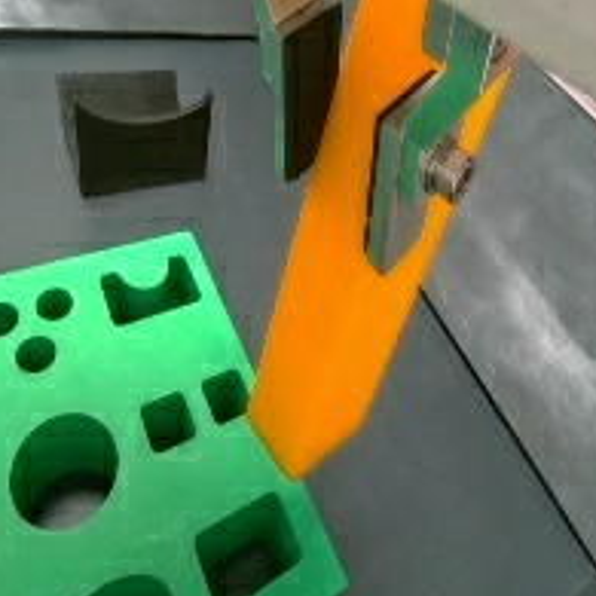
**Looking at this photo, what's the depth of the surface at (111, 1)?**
0.600 m

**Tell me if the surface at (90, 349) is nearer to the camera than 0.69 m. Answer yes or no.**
yes

